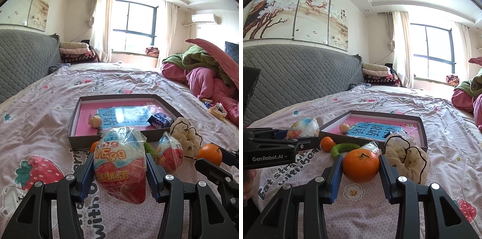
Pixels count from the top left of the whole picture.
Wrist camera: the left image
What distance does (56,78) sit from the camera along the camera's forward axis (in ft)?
2.23

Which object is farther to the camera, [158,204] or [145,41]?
[145,41]

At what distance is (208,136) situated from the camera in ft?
0.91

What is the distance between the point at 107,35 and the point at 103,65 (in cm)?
147.0

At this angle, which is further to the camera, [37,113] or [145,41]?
[145,41]

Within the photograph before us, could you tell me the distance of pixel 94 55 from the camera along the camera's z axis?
1.85m

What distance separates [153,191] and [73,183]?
0.201 ft

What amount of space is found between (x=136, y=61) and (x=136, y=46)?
845 millimetres

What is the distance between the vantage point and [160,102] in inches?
16.40

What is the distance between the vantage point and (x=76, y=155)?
20.9 centimetres

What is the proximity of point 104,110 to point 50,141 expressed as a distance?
0.20 m

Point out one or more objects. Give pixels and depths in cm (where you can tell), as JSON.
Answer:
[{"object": "scrunchie", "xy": [187, 136]}, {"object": "wrapped egg", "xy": [121, 163], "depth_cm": 8.3}, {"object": "sheet", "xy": [40, 110], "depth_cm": 33.0}, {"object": "packet", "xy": [159, 120], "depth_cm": 27.2}, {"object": "small fruit", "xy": [95, 121], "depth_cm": 27.4}, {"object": "box", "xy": [123, 114], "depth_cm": 35.0}]

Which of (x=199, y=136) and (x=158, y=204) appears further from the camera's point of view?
(x=199, y=136)

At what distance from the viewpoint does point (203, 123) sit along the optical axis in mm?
342

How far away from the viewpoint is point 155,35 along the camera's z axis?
283.3 centimetres

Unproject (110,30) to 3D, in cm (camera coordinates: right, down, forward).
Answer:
(-22.4, -208.2, 205.1)

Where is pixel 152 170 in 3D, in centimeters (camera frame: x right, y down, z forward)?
(2.7, 4.2, 8.5)

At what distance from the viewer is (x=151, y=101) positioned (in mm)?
447
